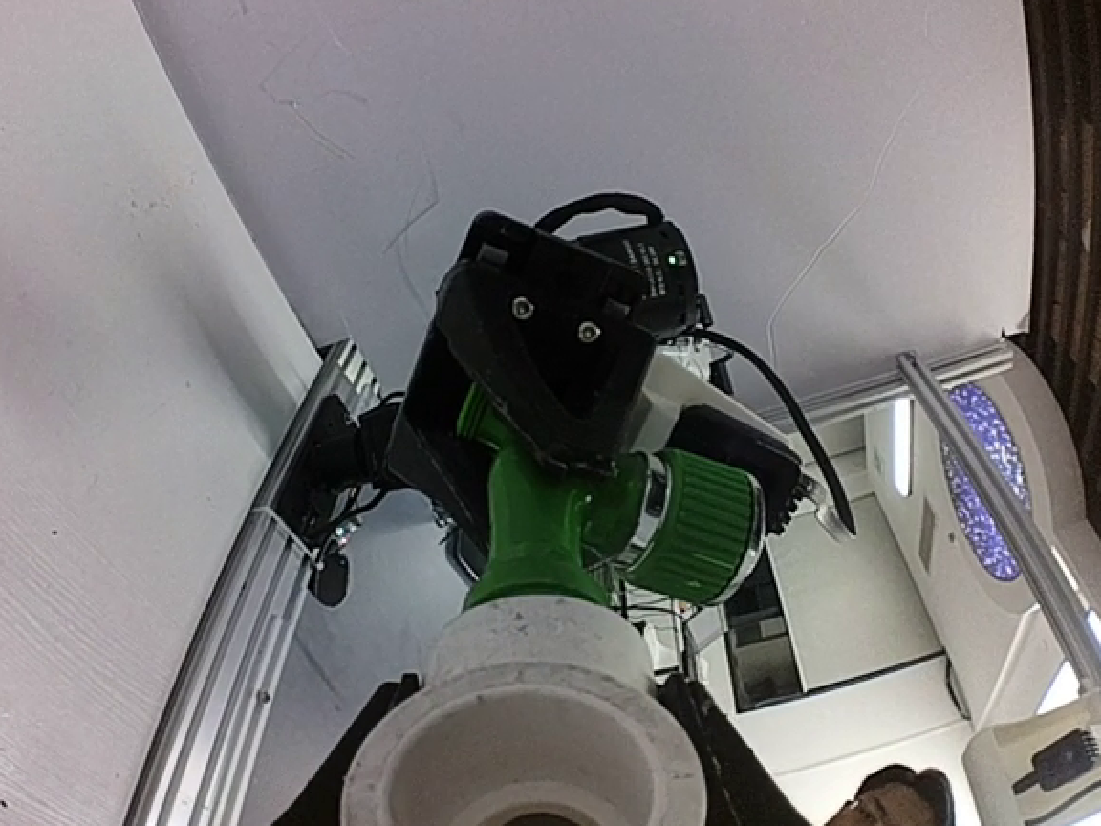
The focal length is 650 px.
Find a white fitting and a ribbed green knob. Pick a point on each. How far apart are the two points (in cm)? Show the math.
White fitting: pixel (536, 740), depth ≈ 7.3 cm
Ribbed green knob: pixel (706, 545), depth ≈ 14.8 cm
Difference in the image plane ≈ 3.9 cm
Depth difference = 14.8 − 7.3 = 7.5 cm
Distance = √(difference in the image plane² + depth difference²) = √(3.9² + 7.5²) = 8.5 cm
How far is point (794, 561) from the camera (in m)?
5.48
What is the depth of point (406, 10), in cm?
59.5
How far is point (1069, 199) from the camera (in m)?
1.84
